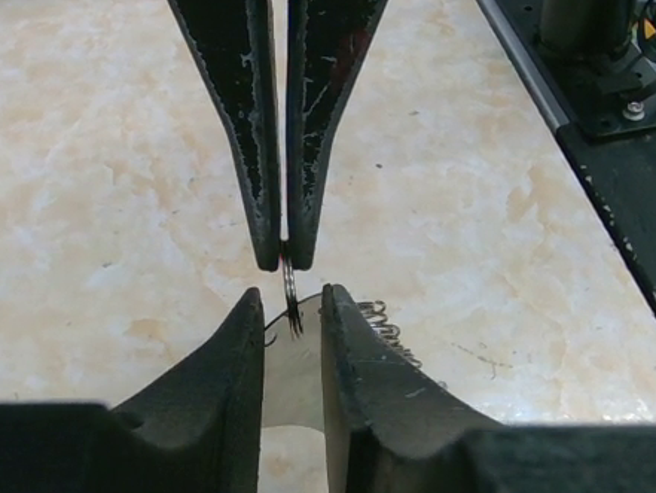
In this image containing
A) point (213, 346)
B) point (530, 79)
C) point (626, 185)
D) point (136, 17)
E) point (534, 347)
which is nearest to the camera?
point (213, 346)

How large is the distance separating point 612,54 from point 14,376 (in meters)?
0.446

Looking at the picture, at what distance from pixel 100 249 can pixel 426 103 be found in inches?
9.88

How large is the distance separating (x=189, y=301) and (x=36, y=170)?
0.179 metres

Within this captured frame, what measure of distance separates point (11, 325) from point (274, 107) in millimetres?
324

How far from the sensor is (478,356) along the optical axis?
345 millimetres

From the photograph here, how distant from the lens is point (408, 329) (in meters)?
0.357

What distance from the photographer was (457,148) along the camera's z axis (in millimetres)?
439

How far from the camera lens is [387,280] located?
0.378m

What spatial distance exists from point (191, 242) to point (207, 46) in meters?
0.308

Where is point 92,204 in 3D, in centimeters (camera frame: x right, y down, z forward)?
(-16.2, -2.9, 43.3)

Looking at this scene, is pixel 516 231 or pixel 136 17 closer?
pixel 516 231

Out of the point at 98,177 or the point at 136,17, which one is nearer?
the point at 98,177

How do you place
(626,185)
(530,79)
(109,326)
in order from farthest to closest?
1. (530,79)
2. (626,185)
3. (109,326)

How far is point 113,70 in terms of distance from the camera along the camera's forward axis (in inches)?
20.75

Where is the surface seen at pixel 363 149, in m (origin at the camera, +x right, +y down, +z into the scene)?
(0.024, -0.067, 0.446)

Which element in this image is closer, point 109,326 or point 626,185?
point 109,326

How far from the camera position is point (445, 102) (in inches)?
18.46

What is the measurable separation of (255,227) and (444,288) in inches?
9.84

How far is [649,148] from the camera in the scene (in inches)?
16.60

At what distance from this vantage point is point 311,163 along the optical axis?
125 mm

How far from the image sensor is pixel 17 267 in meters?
0.404

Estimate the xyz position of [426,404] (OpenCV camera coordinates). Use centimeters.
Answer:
(1.3, 2.0, 8.5)
